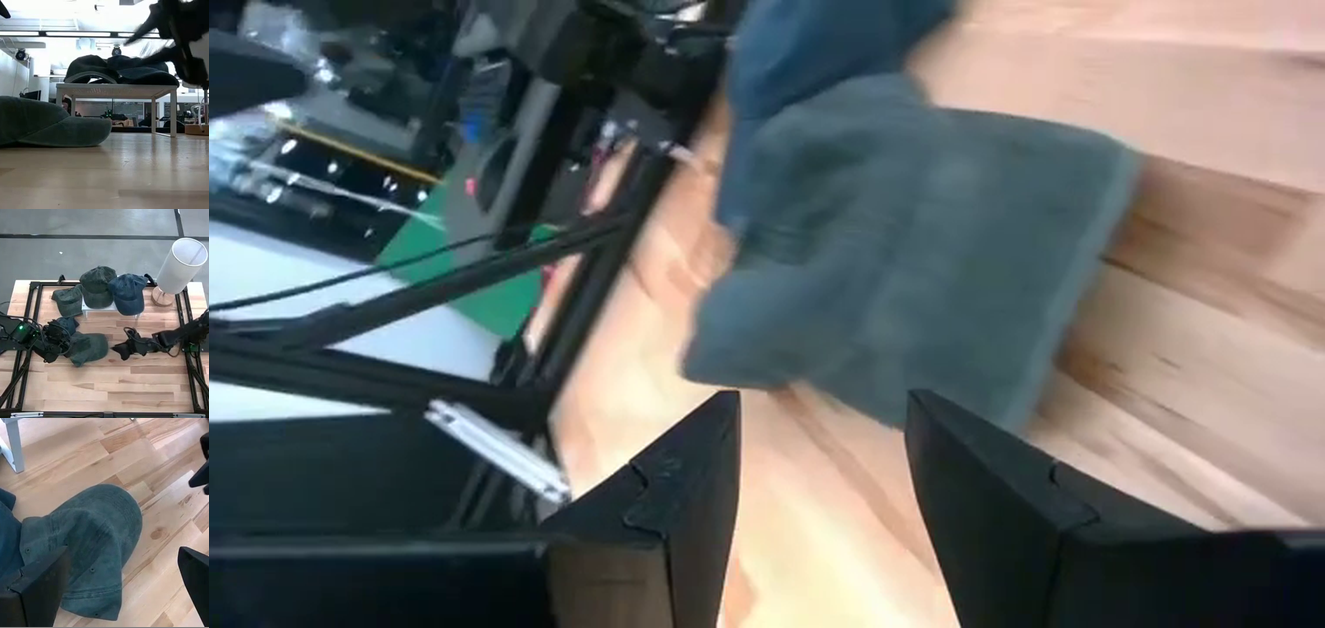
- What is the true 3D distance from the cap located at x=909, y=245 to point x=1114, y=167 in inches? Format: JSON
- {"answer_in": 3.0}
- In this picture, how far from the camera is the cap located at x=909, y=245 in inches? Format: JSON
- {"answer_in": 9.2}
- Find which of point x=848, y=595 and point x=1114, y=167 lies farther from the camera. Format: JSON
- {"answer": "point x=848, y=595"}
